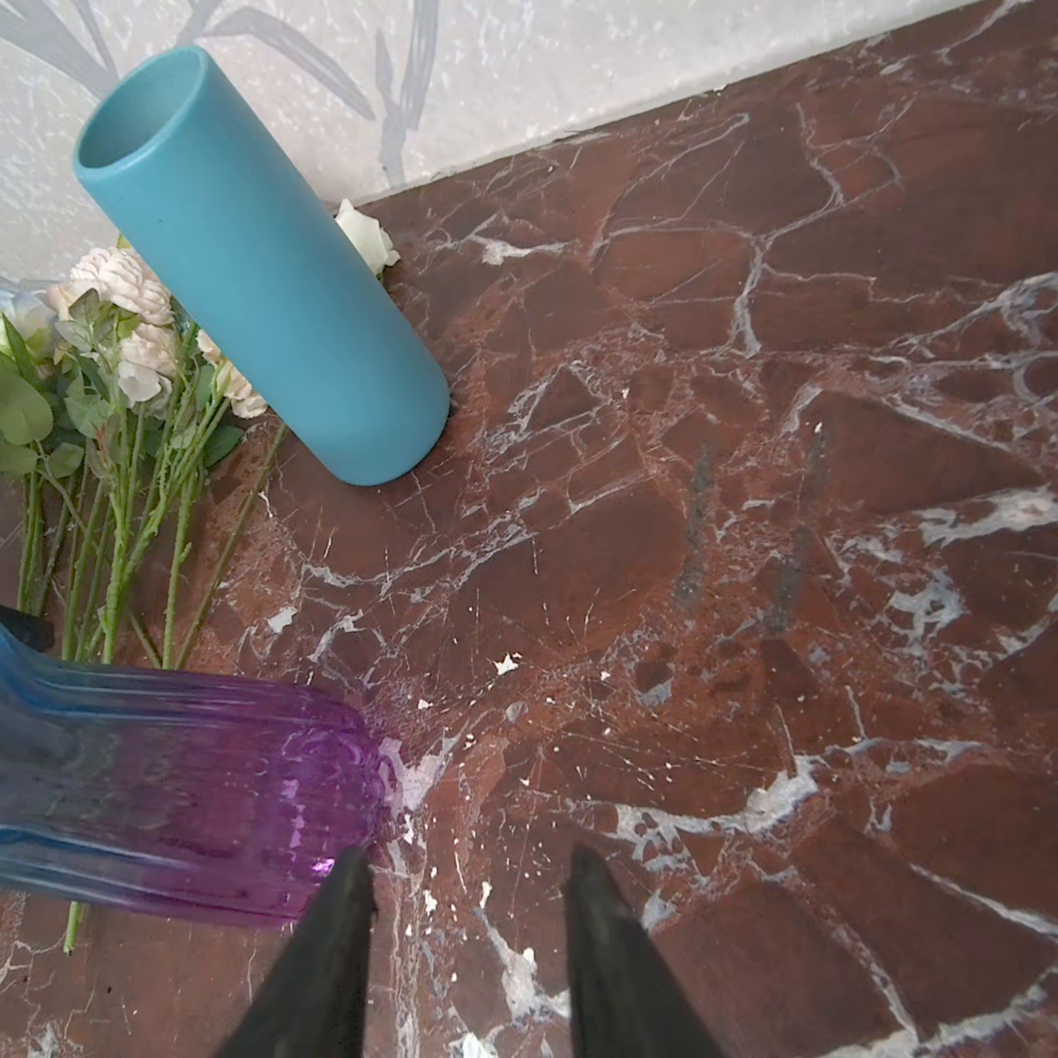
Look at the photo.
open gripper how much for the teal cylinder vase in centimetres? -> 7.8 cm
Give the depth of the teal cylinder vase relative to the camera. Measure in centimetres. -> 22.8 cm
